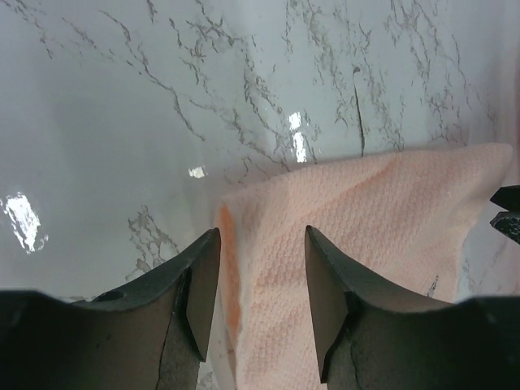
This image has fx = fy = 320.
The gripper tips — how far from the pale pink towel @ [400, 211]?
0.122 meters
